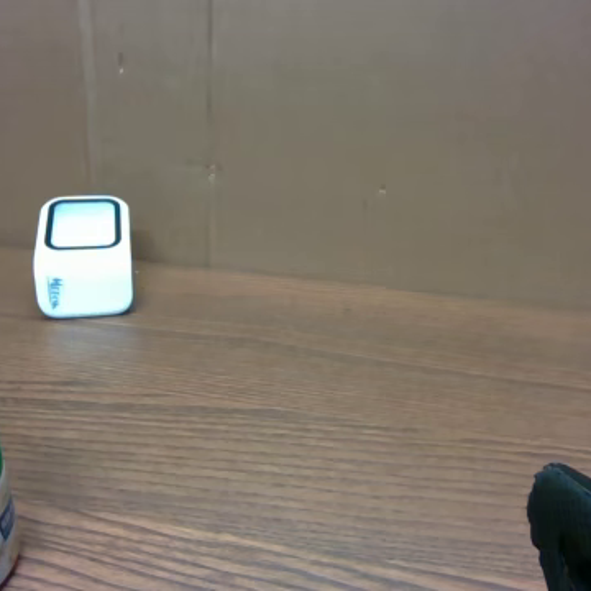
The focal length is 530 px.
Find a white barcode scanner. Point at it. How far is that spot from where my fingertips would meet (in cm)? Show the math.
Where the fingertips would meet: pixel (274, 489), depth ≈ 9.5 cm
White barcode scanner: pixel (81, 255), depth ≈ 50.8 cm
Forward = object depth - fingertip depth = 50.8 - 9.5 = 41.3 cm
Right of the fingertips ≈ -18.6 cm
Down from the fingertips ≈ -7.1 cm
Total distance = √(forward² + right² + down²) = √(41.3² + (-18.6)² + (-7.1)²) = 45.8 cm
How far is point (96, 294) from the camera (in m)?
0.514
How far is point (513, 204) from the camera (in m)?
0.560
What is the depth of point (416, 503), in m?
0.332
